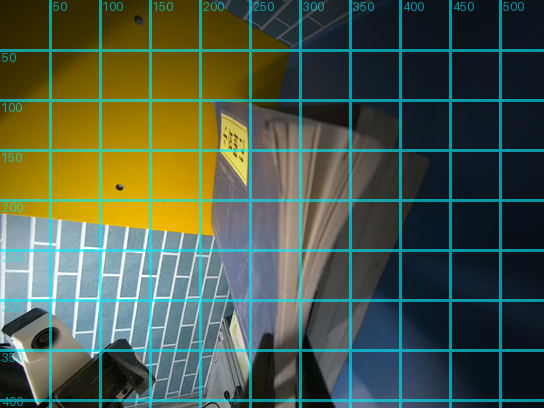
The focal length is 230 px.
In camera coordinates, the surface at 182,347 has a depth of 701 millimetres.
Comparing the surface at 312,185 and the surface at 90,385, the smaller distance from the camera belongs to the surface at 312,185.
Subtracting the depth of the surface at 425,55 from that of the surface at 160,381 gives 600 millimetres.
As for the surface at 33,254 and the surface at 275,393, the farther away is the surface at 33,254.
